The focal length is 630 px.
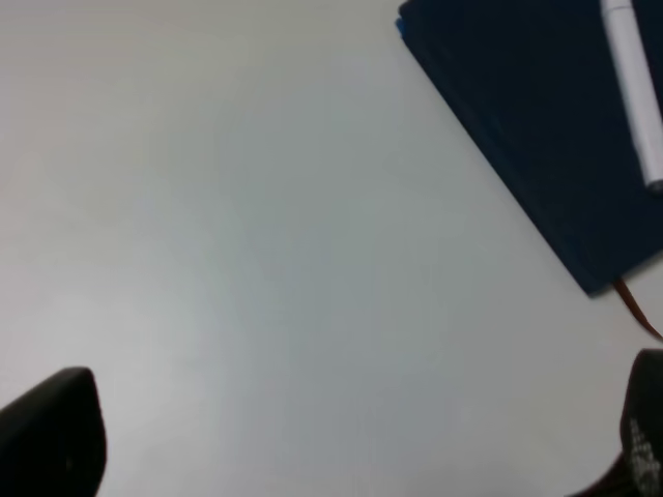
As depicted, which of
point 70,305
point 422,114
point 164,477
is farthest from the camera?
point 422,114

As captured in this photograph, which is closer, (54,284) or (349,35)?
(54,284)

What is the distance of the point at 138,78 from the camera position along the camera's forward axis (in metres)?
0.42

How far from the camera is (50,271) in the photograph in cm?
38.1

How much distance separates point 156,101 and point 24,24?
114 millimetres

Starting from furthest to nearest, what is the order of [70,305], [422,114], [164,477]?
[422,114] → [70,305] → [164,477]

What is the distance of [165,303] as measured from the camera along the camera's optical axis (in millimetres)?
372

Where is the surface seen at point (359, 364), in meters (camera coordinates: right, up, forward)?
(0.017, -0.068, 0.356)

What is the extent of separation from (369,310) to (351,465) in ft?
0.28

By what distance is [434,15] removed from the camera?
0.41m

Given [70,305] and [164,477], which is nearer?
[164,477]

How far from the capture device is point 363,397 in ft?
1.15

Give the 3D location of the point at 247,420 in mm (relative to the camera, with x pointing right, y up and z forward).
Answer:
(-46, -97, 349)

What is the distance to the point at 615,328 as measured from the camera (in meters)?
0.36

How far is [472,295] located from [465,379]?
4.8cm

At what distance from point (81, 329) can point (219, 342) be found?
0.266 ft

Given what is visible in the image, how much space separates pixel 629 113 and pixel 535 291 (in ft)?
0.41

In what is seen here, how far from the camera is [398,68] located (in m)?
0.41

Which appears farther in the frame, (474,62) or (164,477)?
(474,62)

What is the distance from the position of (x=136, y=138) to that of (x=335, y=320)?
174mm

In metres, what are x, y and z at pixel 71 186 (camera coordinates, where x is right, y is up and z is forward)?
(-0.162, 0.036, 0.397)

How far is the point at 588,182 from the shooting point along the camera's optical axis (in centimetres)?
37.3

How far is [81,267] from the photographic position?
38.1 centimetres
